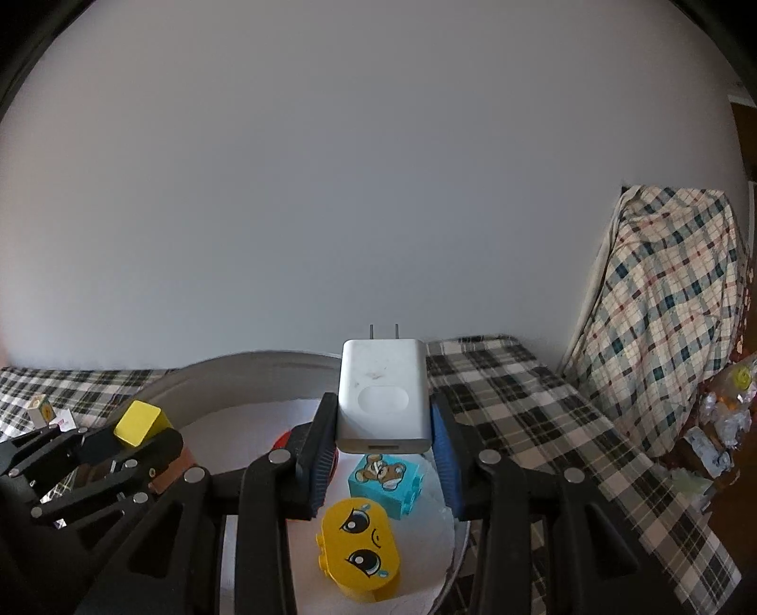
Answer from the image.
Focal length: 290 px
Depth check: which is nearer the camera, the teal bear block or the white charger? The white charger
need width of the white charger
Give it in centimetres. Don't use digits. Four centimetres
